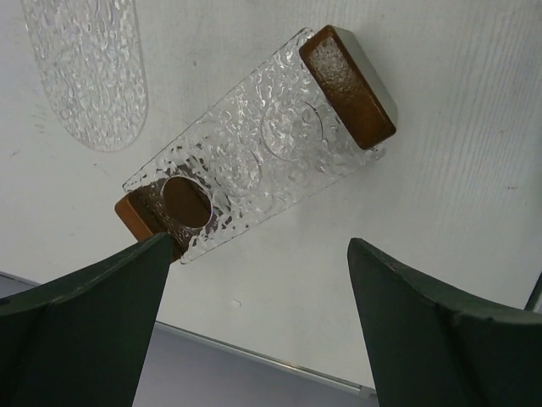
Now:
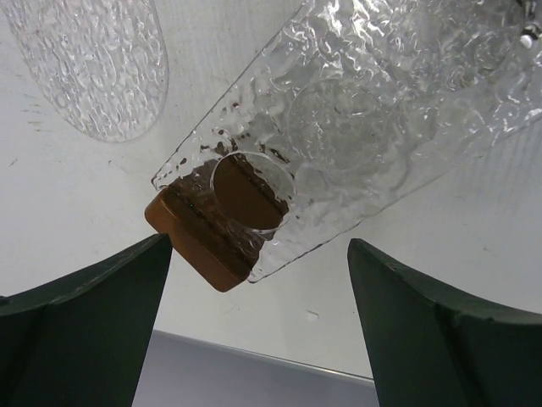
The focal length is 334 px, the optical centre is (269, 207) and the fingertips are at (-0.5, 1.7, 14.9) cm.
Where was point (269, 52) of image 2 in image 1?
[200, 122]
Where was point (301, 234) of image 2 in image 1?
[214, 233]
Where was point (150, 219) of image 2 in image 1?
[118, 211]
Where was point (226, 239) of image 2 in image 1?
[167, 231]
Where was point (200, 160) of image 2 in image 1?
[155, 177]
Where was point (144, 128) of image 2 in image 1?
[125, 144]
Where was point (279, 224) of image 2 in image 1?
[203, 225]
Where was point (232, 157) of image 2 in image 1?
[175, 178]
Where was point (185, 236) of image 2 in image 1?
[141, 226]
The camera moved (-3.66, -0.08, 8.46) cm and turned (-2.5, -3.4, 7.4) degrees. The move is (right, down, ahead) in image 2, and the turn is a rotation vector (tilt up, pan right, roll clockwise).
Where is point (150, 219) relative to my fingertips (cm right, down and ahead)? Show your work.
In image 1: (118, 211)
Lens distortion: small
With the camera's turn undone = (118, 211) rotated by (2.5, 3.4, -7.4) degrees = (142, 214)
Disparity in x = 142 − 150 = -8 px, too small to triangulate
Depth ≈ 16.1 cm
Right of the camera = (x − centre x) × depth / focal length = (150 − 269) × 16.1 / 334 = -5.7 cm
Down from the camera = (y − centre y) × depth / focal length = (219 − 207) × 16.1 / 334 = 0.6 cm
Offset = (right, down, depth) − fingertips = (-5.7, 0.6, 16.1) − (-0.5, 1.7, 14.9) = (-5.2, -1.1, 1.2) cm
If I closed now, would that point be between the fingertips? no
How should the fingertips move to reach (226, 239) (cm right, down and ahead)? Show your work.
In image 1: (167, 231)
Lens distortion: small
With the camera's turn undone = (167, 231) rotated by (2.5, 3.4, -7.4) degrees = (191, 228)
Disparity in x = 191 − 226 = -35 px
Pixels from centre = 191 − 269 = -78 px
Depth = (focal length × move right − pixels from centre × move ahead) / disparity = (334 × (-3.66) − (-78) × 8.46) / (-35) = (-1222.44 − (-659.88)) / (-35) = -562.56 / (-35) = 16.1 cm
Right of the camera = (x − centre x) × depth / focal length = (226 − 269) × 16.1 / 334 = -2.1 cm
Down from the camera = (y − centre y) × depth / focal length = (239 − 207) × 16.1 / 334 = 1.5 cm
Offset = (right, down, depth) − fingertips = (-2.1, 1.5, 16.1) − (-0.5, 1.7, 14.9) = (-1.6, -0.2, 1.2) cm
If I closed now, would that point be between the fingertips? maybe
